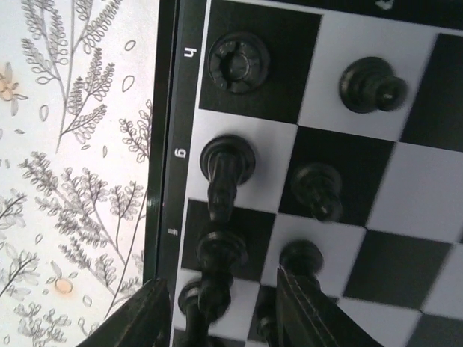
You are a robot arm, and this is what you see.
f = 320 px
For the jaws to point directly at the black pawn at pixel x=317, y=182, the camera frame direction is up.
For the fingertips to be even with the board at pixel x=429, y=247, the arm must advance two centimetres.
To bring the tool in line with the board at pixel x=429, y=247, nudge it right.
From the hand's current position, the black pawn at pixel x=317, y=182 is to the right.
